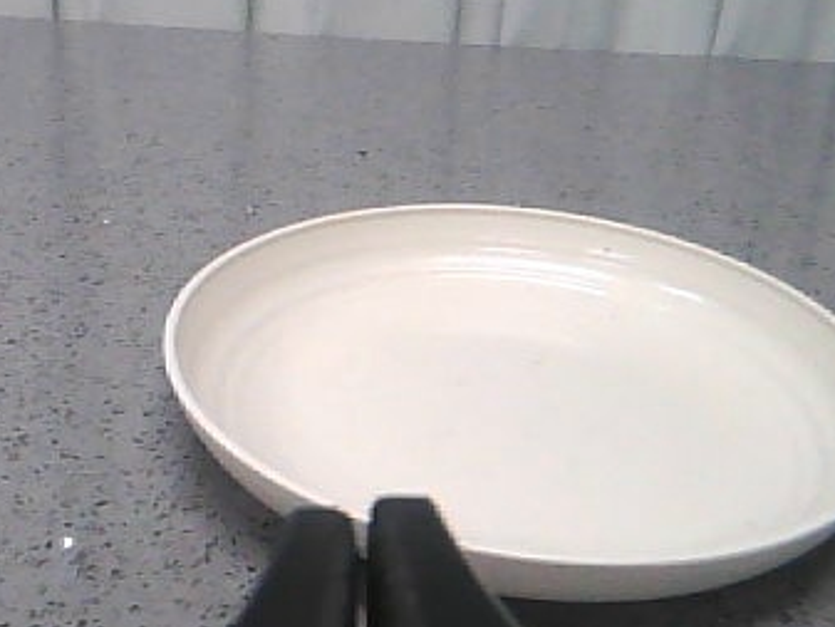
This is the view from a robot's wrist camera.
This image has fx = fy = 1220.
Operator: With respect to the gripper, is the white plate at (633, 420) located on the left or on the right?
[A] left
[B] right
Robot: [B]
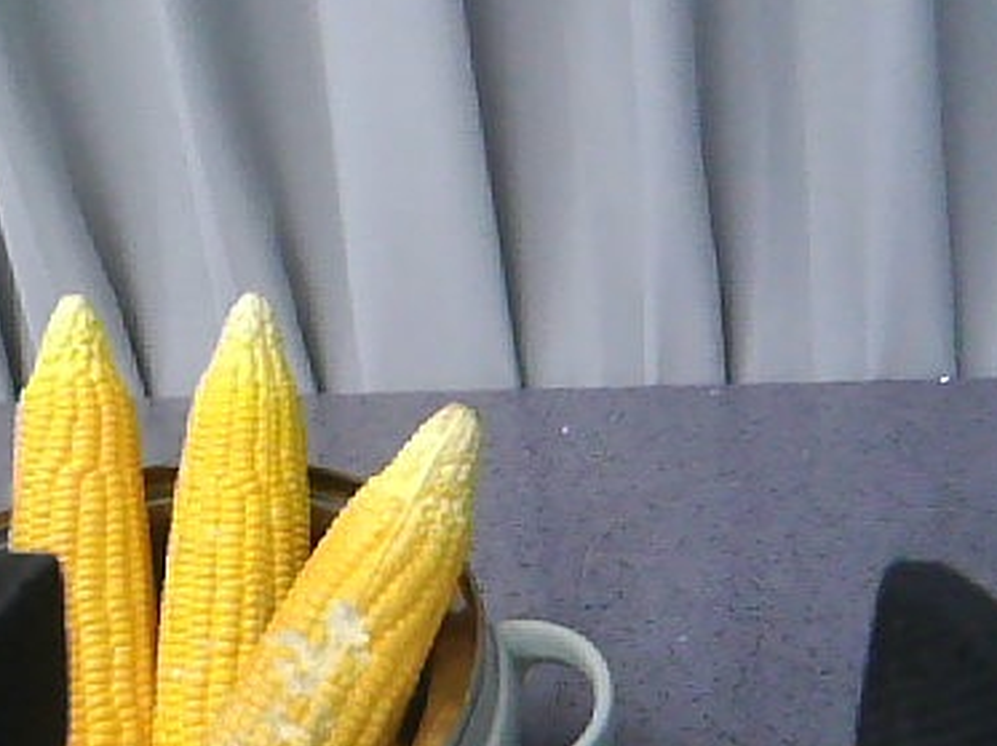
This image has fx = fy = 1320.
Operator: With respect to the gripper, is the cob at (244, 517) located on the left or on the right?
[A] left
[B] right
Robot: [A]
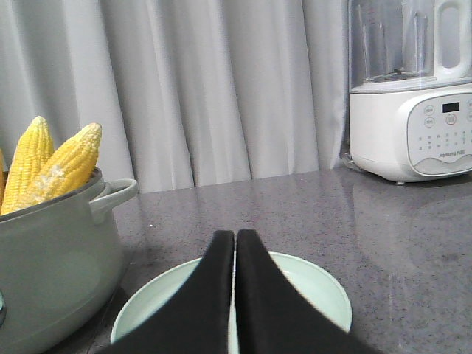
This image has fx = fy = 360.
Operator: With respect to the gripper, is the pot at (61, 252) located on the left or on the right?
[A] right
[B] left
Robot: [B]
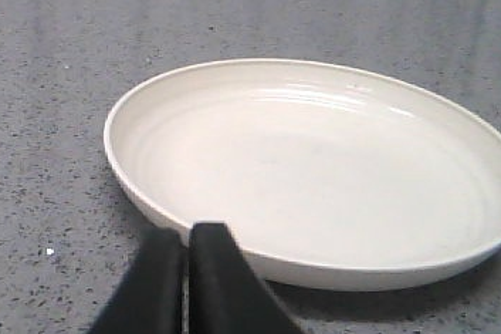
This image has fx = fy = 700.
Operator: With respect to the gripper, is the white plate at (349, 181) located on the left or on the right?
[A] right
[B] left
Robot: [A]
